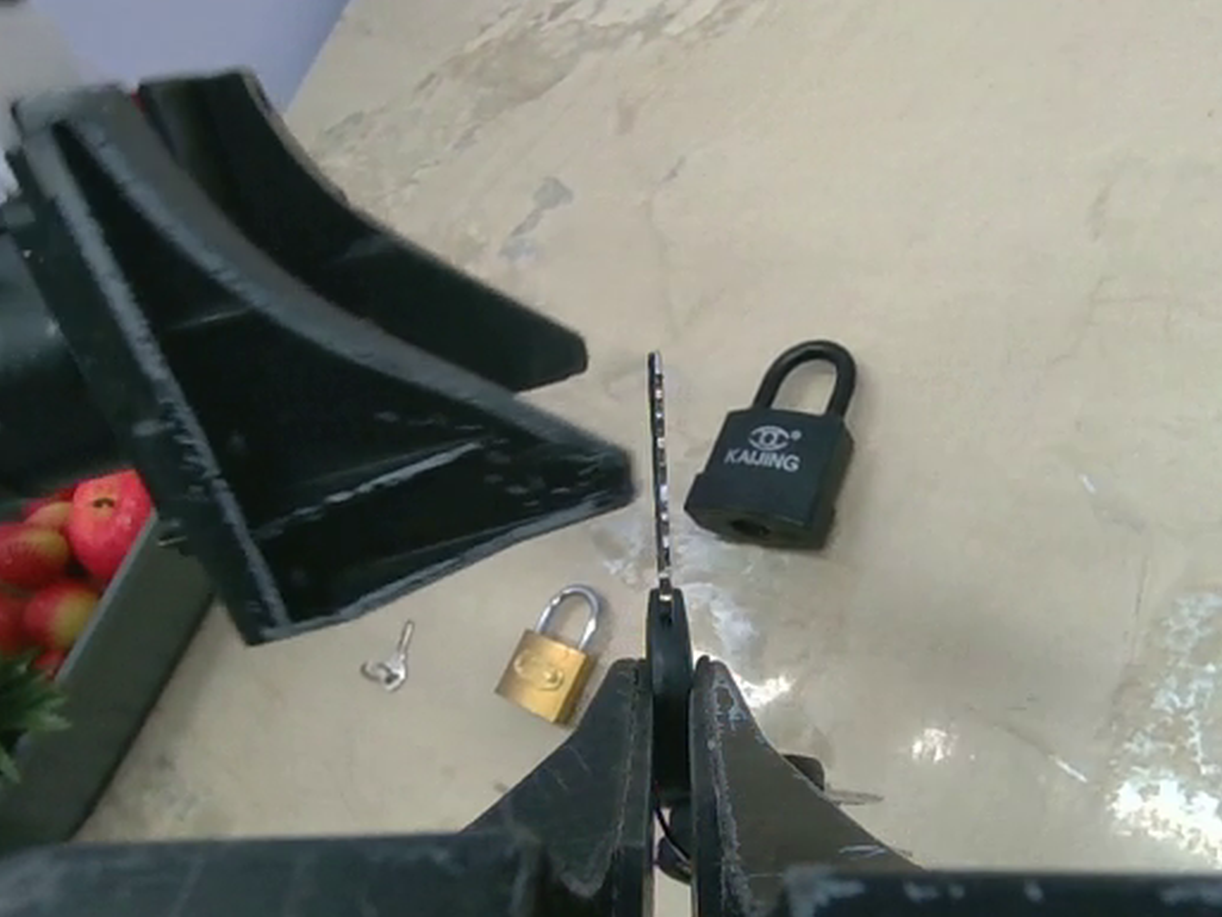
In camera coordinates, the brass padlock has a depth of 0.389 m.
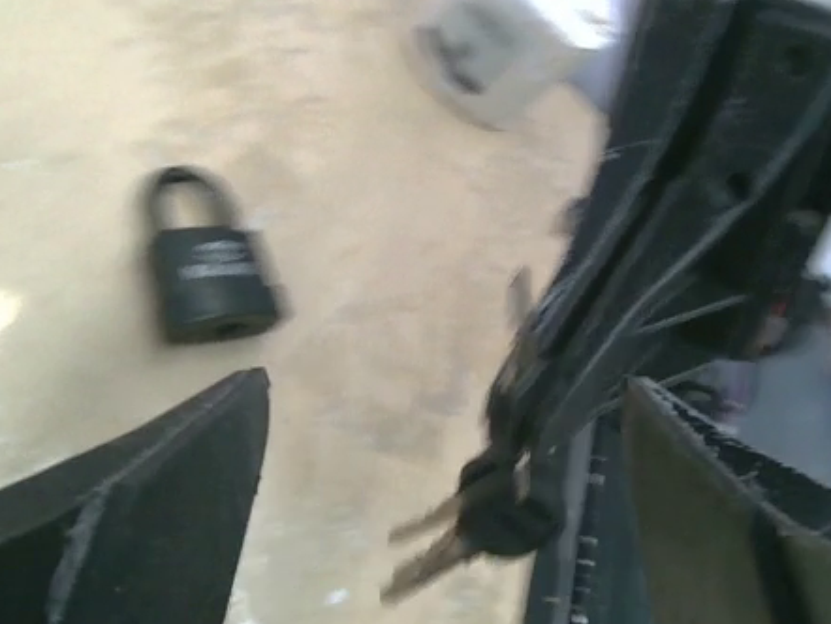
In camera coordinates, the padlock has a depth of 0.322 m.
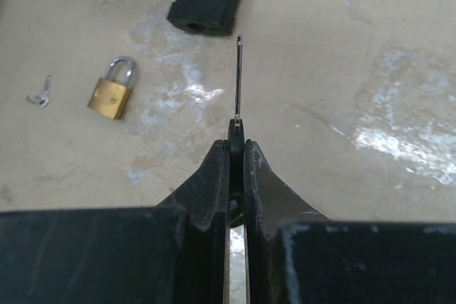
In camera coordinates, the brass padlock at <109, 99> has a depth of 0.327 m.
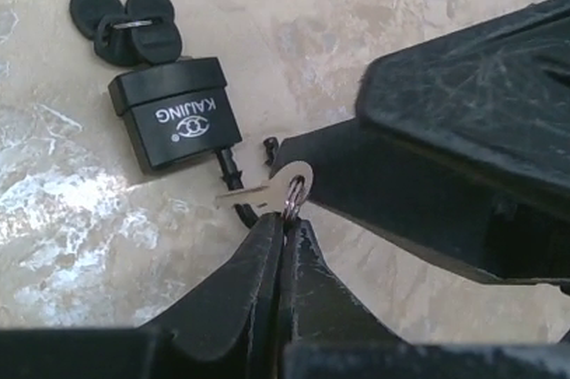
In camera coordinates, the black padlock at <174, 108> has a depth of 0.266 m.
